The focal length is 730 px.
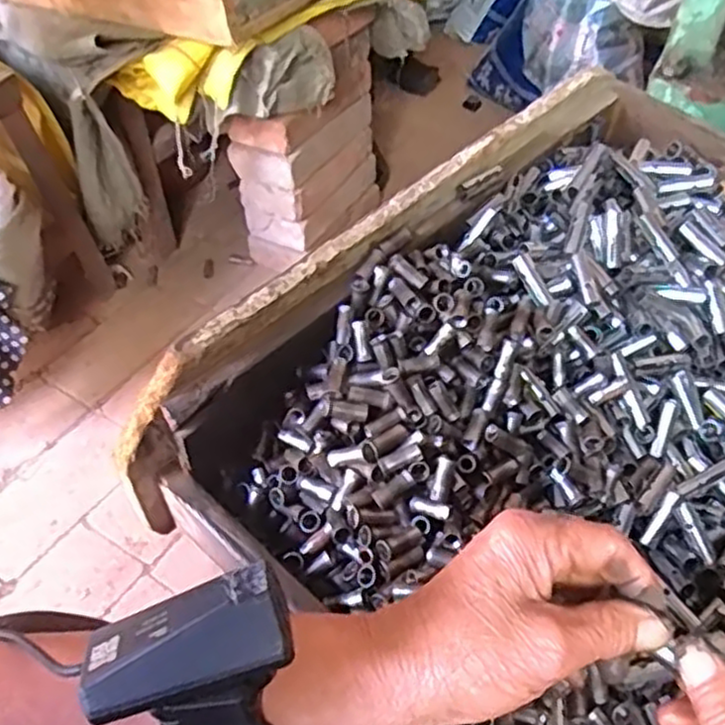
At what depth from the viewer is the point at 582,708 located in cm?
38.7

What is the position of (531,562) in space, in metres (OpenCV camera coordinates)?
(0.066, 0.077, 0.279)

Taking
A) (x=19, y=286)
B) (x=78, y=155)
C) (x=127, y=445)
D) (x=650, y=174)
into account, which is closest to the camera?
(x=127, y=445)

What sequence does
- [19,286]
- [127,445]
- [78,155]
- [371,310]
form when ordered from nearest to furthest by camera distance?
[127,445], [371,310], [19,286], [78,155]

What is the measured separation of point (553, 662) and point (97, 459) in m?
0.832

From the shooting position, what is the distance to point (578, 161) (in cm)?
54.1

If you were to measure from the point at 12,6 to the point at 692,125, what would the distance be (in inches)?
34.94

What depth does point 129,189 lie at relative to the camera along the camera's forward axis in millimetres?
1128

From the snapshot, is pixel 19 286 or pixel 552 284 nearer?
pixel 552 284

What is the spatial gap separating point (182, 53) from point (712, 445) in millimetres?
766

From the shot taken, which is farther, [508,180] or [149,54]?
[149,54]

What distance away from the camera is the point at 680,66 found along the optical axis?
0.743 m

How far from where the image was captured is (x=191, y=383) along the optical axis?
406 mm

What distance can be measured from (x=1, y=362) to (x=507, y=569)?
0.794 m

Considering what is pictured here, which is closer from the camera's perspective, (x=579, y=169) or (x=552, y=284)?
(x=552, y=284)

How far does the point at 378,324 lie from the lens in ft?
1.490

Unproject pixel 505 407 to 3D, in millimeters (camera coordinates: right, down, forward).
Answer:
(89, 28, 451)

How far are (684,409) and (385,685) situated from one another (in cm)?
29.5

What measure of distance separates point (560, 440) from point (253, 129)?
0.770 meters

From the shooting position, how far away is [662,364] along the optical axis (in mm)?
470

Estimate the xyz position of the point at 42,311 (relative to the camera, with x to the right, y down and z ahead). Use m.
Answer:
(-0.480, -0.075, 1.111)

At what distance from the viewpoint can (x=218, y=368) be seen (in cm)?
41.3

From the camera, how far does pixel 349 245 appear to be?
0.461 meters
